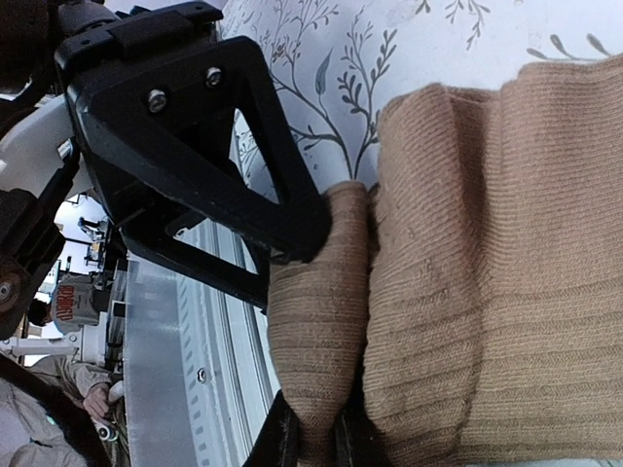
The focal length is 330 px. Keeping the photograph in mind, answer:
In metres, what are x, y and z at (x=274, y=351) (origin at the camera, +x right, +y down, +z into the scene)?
(-0.011, 0.033, 0.087)

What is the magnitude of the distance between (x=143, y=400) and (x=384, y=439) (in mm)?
395

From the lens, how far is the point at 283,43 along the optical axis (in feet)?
0.671

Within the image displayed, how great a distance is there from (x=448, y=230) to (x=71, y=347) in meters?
1.016

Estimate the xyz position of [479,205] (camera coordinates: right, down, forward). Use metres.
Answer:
(0.037, -0.006, 0.068)

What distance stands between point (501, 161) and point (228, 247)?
166 millimetres

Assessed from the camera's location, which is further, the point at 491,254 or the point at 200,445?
the point at 200,445

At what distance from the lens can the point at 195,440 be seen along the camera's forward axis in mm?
190

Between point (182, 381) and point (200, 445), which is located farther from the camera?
point (182, 381)

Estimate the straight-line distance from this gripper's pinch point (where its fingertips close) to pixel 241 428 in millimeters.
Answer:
82

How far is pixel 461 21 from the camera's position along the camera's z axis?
0.090 metres

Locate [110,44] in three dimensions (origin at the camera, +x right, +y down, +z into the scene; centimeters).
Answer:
(-6.3, -5.9, 7.9)

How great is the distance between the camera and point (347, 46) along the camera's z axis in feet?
0.465

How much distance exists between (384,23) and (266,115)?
0.243 feet

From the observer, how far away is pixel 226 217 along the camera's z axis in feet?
0.284

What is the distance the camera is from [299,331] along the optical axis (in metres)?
0.084

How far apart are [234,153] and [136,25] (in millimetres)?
144

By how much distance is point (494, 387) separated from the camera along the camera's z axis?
0.203ft

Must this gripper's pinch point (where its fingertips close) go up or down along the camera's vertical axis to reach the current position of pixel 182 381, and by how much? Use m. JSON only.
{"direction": "down", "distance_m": 0.064}

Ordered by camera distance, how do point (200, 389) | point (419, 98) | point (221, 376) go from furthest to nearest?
point (200, 389) > point (221, 376) > point (419, 98)

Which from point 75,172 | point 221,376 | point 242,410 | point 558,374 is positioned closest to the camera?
point 558,374

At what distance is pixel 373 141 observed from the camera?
11.5 cm

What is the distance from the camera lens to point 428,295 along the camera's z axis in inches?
2.74

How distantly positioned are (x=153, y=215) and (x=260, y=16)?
0.807 ft

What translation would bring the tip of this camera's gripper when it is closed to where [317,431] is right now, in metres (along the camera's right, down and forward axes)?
(0.000, -0.005, -0.024)

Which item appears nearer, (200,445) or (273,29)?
(200,445)

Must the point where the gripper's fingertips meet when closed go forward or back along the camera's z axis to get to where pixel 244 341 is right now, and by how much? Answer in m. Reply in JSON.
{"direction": "forward", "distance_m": 0.067}
